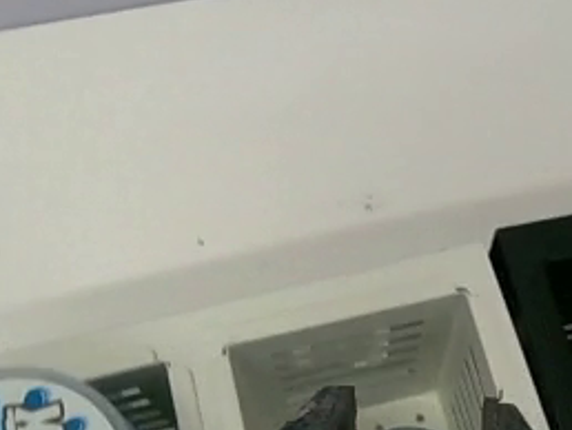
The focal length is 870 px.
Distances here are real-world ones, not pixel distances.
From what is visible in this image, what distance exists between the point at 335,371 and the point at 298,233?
0.446 feet

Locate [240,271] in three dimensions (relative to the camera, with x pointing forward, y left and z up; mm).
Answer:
(417, 20, -27)

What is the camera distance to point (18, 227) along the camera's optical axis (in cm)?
43.8

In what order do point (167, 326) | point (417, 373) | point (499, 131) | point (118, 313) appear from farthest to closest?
point (499, 131) > point (118, 313) > point (417, 373) > point (167, 326)

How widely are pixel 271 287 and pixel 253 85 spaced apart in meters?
0.116

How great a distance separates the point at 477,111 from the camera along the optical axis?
45.2 cm

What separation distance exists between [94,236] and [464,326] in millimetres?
218

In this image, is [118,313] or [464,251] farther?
[118,313]

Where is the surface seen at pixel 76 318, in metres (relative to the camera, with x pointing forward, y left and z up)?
(0.412, 0.092, -0.047)

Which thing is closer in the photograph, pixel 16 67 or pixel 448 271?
pixel 448 271

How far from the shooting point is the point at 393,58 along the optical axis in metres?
0.473

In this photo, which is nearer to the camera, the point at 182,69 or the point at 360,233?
the point at 360,233

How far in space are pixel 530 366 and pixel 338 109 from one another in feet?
0.758

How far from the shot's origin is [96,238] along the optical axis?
1.417 ft

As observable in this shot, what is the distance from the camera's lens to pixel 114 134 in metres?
0.460

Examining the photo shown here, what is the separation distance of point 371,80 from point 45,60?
16.6cm

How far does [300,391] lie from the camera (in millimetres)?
298

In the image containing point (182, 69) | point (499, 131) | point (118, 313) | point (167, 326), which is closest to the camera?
point (167, 326)

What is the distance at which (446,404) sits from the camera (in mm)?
337

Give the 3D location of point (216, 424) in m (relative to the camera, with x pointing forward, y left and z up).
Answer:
(0.249, 0.020, -0.059)

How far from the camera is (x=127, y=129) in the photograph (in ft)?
1.512

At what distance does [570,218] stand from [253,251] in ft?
0.598

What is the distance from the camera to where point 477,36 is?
47.7 centimetres
